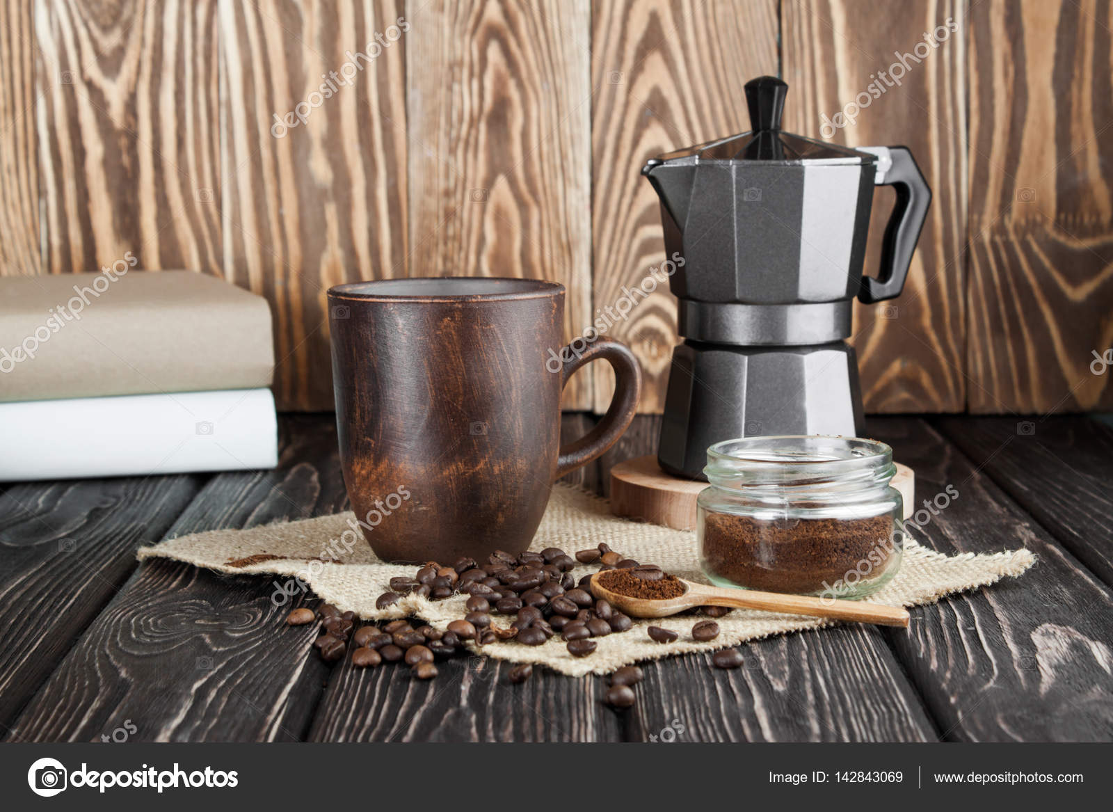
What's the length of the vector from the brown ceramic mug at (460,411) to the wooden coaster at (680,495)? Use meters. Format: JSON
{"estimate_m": 0.132}
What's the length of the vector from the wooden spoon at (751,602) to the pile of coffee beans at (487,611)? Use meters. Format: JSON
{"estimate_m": 0.091}
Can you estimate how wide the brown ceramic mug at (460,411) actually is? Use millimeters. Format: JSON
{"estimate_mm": 107}
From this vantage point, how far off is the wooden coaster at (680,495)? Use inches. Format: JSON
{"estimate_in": 27.8}
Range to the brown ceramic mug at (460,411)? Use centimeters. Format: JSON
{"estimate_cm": 61.5}
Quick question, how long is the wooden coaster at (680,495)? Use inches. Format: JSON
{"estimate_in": 5.1}
